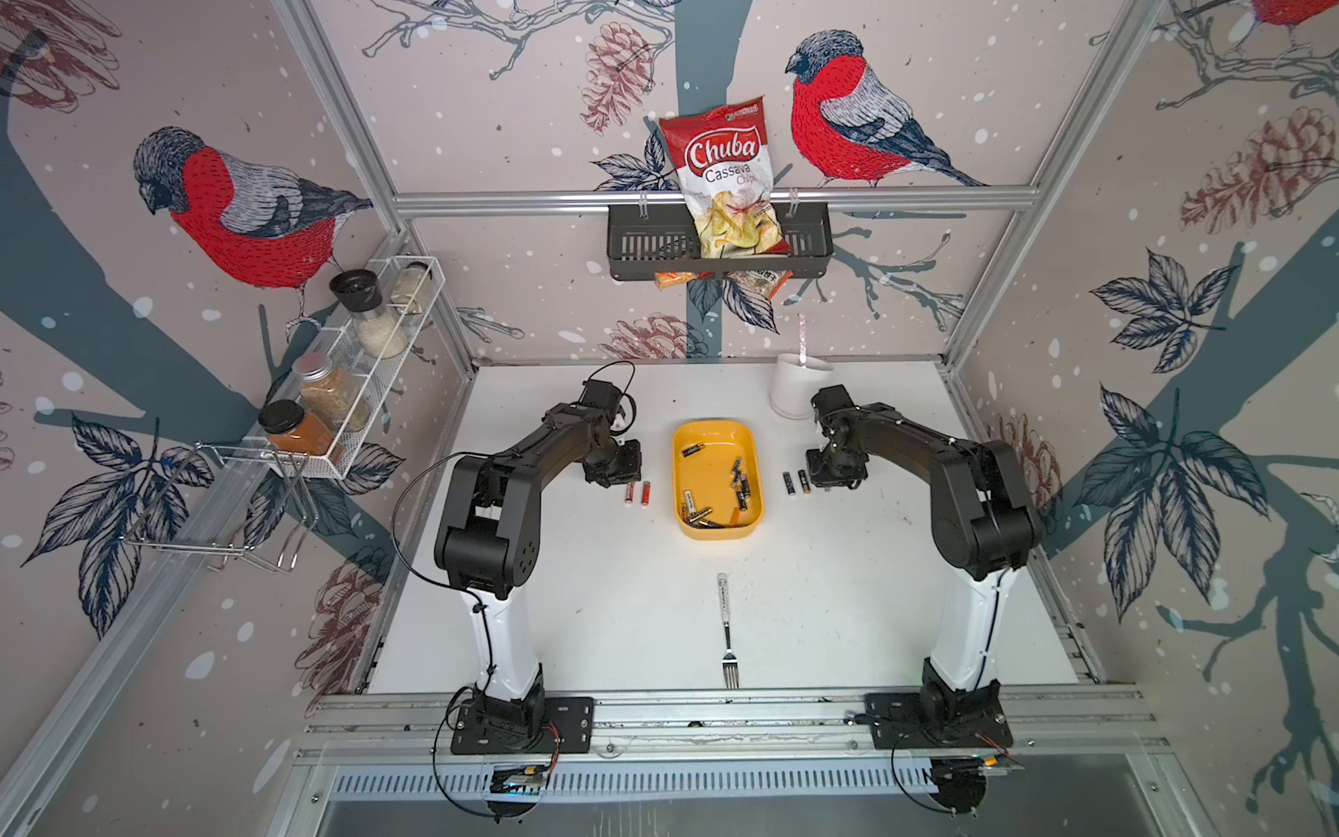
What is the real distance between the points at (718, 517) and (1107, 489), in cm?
64.5
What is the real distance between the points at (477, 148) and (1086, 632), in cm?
136.3
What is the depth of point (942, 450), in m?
0.591
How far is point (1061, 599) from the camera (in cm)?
91.6
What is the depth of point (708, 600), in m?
0.869
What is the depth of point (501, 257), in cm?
107.6
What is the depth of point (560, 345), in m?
1.250
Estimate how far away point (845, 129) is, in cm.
89.2
